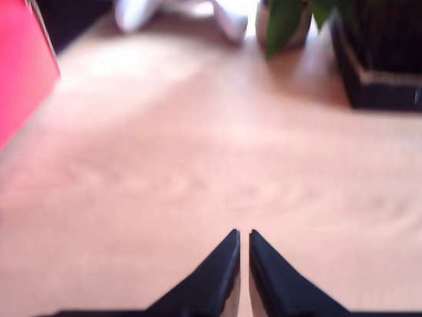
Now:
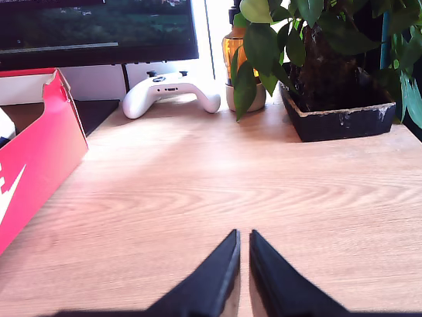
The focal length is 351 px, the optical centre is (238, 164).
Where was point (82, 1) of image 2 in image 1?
out of view
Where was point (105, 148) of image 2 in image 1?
[85, 75]
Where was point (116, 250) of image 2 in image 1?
[79, 260]
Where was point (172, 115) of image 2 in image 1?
[179, 35]
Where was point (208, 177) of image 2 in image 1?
[219, 151]
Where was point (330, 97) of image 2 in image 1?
[400, 46]
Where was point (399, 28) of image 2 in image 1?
out of view
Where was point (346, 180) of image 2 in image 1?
[409, 191]
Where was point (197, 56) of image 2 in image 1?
out of view
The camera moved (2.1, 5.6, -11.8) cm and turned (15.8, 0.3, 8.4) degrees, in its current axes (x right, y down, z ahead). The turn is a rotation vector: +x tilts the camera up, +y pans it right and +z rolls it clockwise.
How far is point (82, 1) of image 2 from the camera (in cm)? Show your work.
Same point in image 1: out of view, so can't triangulate
Depth by eye: about 41.7 cm
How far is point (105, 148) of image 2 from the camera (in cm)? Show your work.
Same point in image 1: (85, 75)
Lens distortion: small
With the camera's turn undone = (85, 75) rotated by (-15.8, -0.3, -8.4) degrees = (82, 196)
Shift in y = 196 - 148 = 48 px
Pixels from centre = 196 - 164 = 32 px
Depth = (focal length * move down - pixels from centre * move ahead) / shift = (351 * 5.6 - 32 * (-11.8)) / 48 = (1965.6 - (-377.6)) / 48 = 2343.2 / 48 = 48.8 cm
